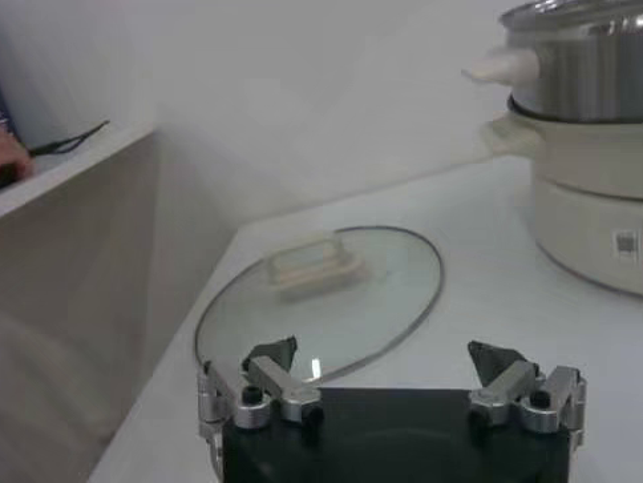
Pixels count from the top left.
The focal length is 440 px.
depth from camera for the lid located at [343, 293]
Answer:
Depth: 47 centimeters.
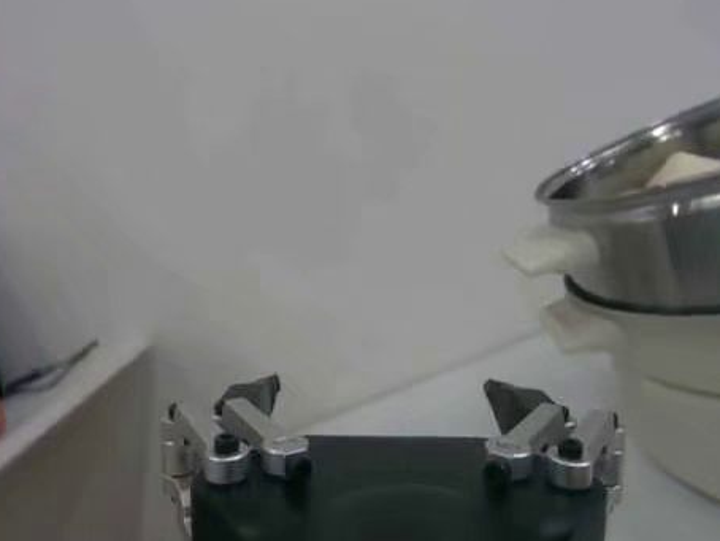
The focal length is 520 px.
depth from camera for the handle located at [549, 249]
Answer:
Depth: 34 centimeters.
